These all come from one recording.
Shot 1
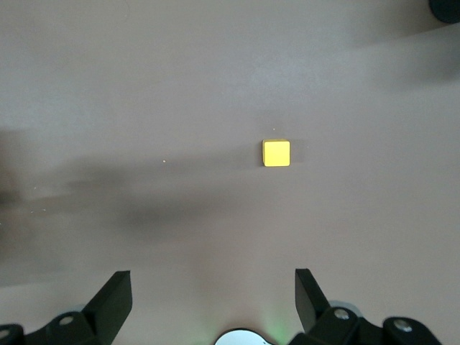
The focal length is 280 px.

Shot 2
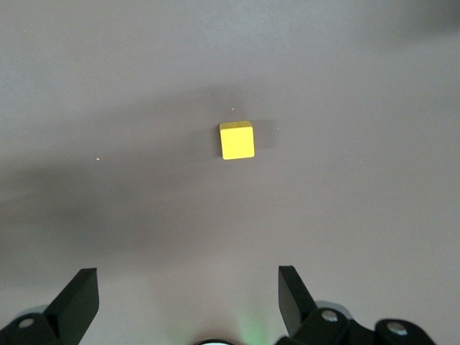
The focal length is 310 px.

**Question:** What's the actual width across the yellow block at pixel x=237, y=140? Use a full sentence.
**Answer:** From the image, the width of the yellow block at pixel x=237, y=140 is estimated at 5.2 cm.

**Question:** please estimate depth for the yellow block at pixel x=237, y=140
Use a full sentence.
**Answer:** Relative to the camera, the yellow block at pixel x=237, y=140 sits at a depth of 46.7 cm.

